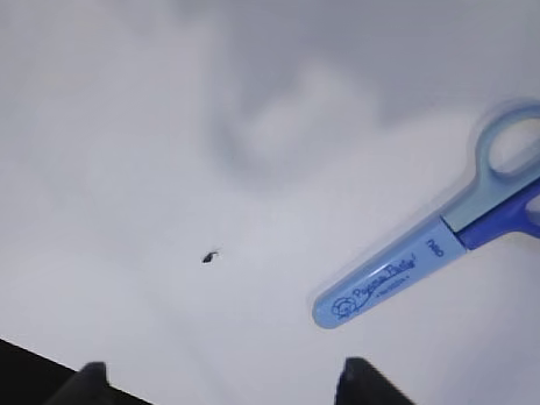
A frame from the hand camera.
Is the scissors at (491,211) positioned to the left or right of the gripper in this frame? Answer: Right
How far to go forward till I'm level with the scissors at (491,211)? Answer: About 10.3 centimetres
